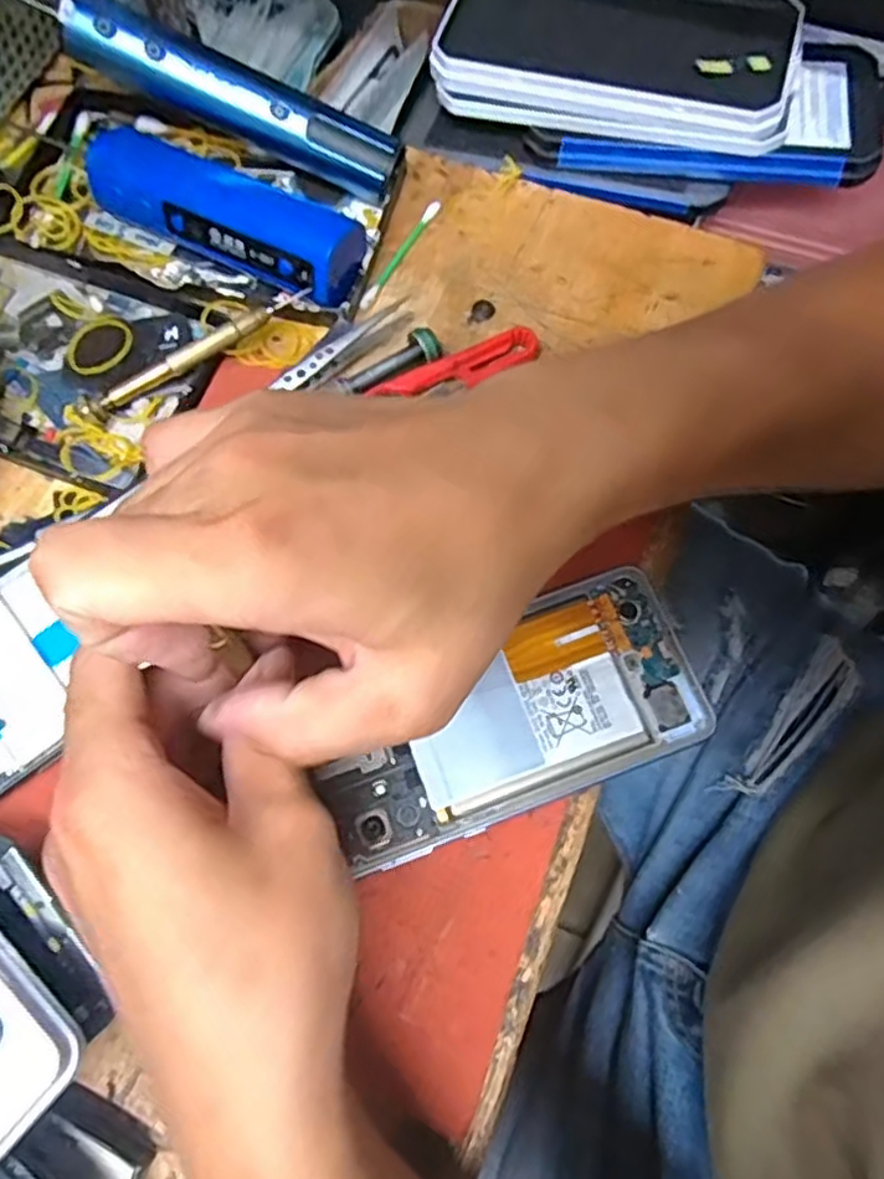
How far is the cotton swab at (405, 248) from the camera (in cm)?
37.1
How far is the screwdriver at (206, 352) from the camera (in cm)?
33.2
